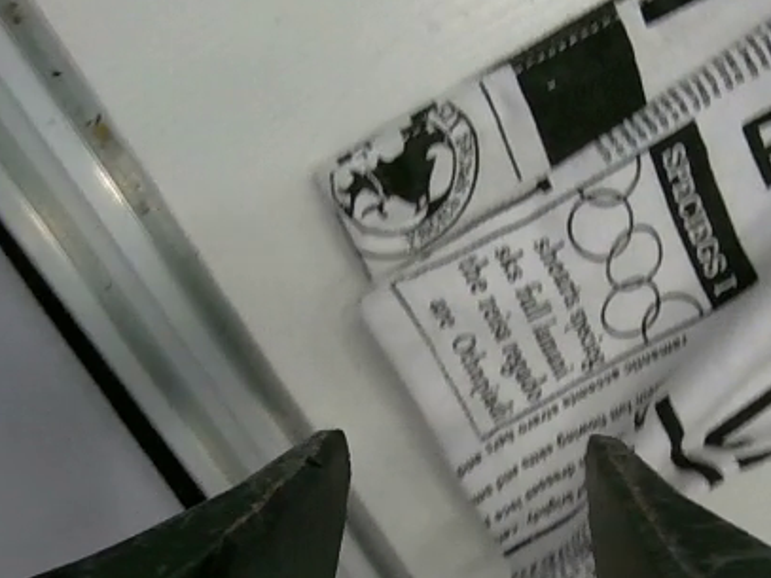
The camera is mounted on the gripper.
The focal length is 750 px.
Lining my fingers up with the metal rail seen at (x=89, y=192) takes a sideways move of 4.4 inches to the left.
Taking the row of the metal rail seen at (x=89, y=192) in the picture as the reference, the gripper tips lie below it.
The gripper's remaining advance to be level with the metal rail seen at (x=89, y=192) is 3.6 inches.
